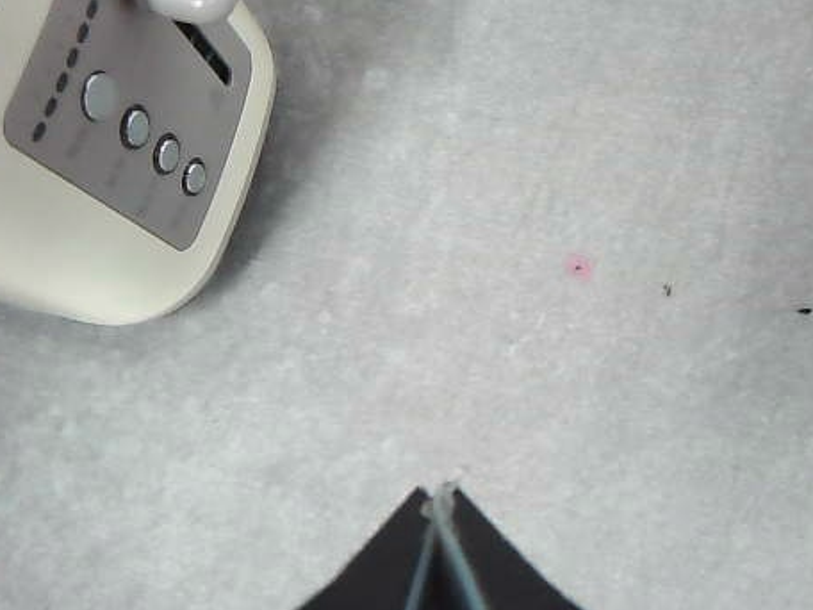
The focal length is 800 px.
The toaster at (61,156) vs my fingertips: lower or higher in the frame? higher
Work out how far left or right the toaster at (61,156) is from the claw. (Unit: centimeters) left: 10.9 cm
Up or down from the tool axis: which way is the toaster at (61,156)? up
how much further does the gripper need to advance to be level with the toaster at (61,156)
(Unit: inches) approx. 4.6 in
